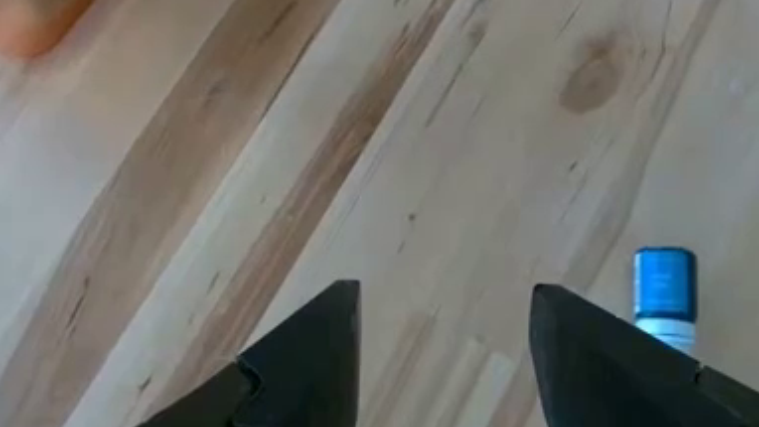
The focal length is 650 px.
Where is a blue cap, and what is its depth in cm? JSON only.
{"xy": [664, 290], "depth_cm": 20.6}
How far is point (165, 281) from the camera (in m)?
0.246
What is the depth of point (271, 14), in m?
0.277
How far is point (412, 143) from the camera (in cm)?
25.1
